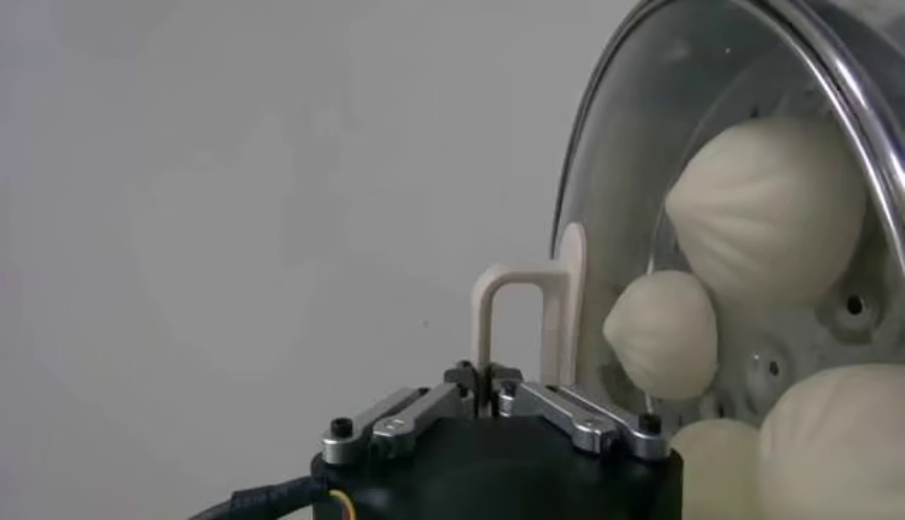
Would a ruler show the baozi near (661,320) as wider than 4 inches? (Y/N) N
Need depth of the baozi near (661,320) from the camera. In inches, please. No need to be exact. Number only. 10
